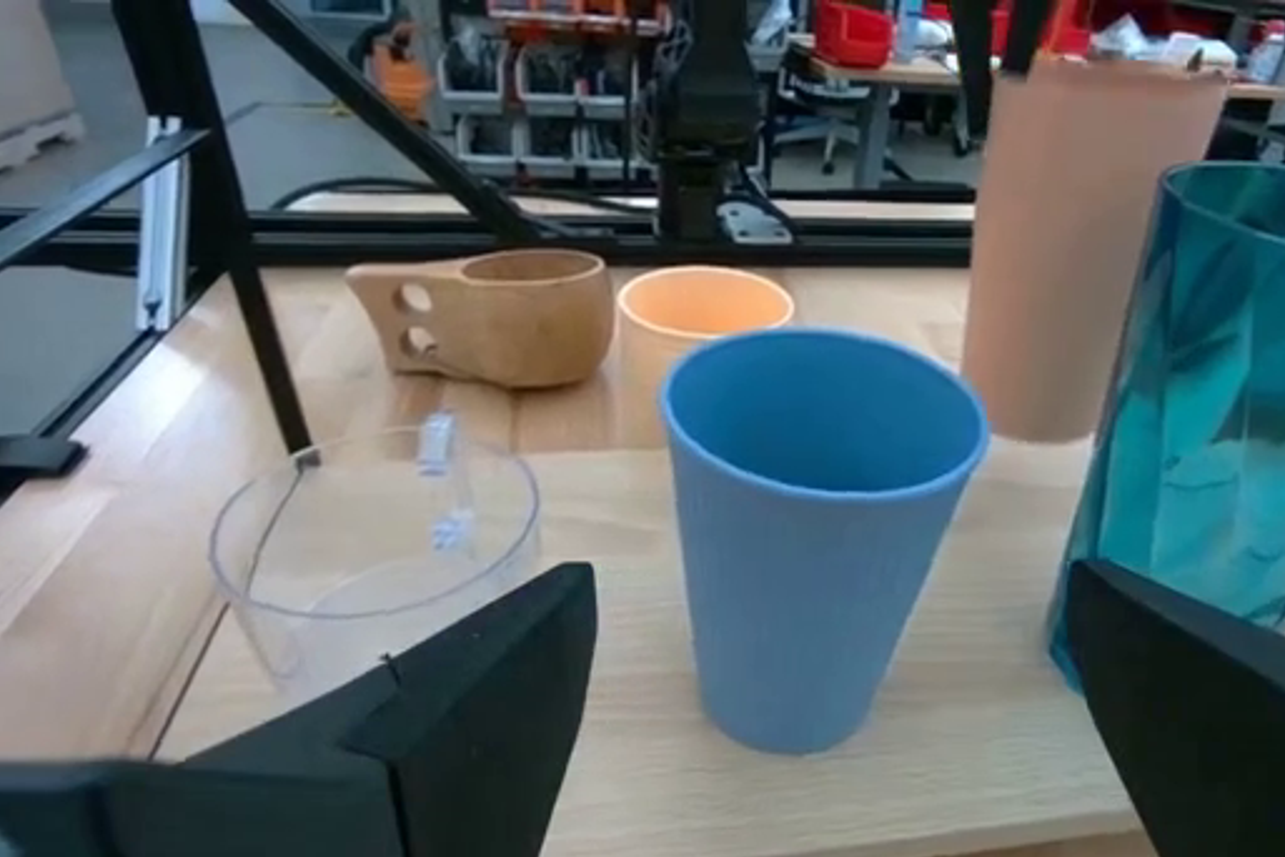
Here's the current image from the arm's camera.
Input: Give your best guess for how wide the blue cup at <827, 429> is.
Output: 7 cm
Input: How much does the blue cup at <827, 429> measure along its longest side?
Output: 11 cm
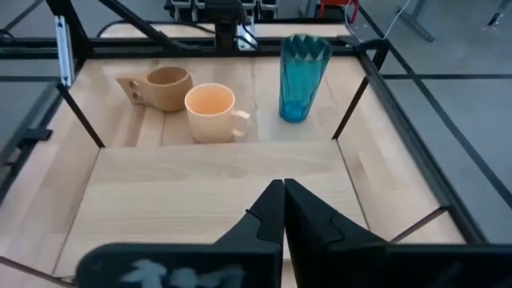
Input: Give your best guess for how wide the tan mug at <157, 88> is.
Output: 8 cm
